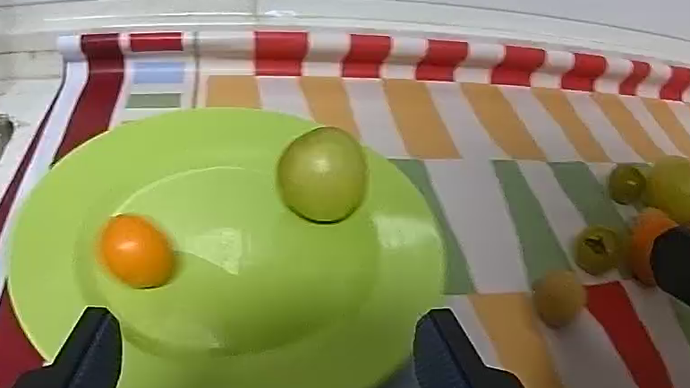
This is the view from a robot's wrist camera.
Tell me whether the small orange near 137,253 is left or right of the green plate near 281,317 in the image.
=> left
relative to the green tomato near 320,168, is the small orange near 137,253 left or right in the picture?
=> left
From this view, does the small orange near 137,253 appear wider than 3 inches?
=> no
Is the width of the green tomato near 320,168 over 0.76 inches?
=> yes
